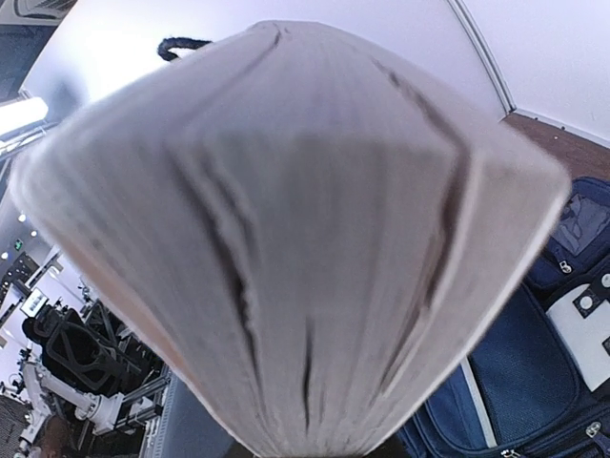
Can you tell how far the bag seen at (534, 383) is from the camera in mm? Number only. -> 239
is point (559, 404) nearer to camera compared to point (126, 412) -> Yes.
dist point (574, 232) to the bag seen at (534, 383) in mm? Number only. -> 198
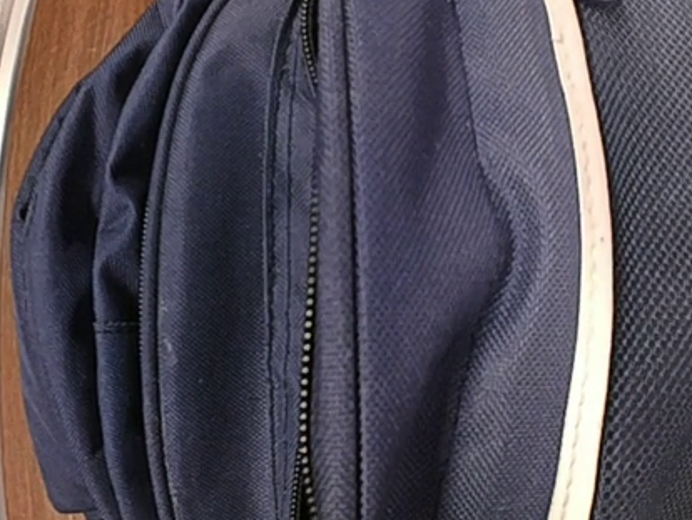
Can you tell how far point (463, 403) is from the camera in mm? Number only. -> 100
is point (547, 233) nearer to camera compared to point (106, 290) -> Yes.
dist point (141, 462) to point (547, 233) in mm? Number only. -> 113
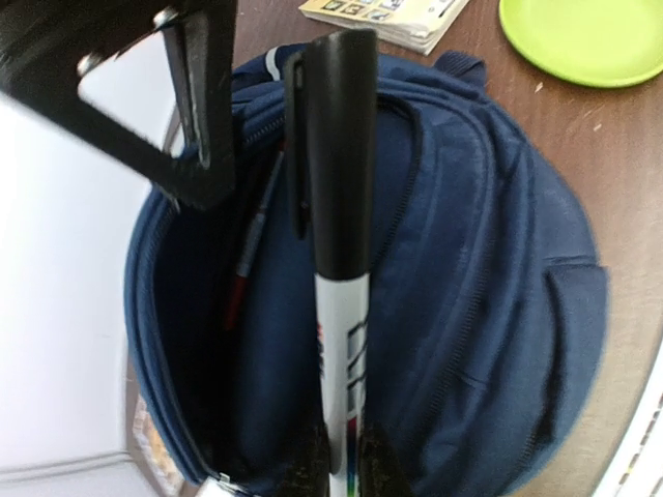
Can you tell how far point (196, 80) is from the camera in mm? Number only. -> 87
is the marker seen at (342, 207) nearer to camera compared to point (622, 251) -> Yes.
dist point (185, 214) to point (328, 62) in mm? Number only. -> 87
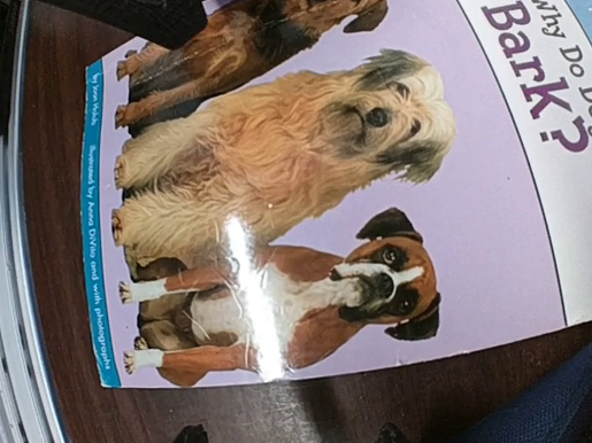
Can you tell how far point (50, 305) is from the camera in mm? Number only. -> 165
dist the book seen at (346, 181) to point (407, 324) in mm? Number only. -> 48
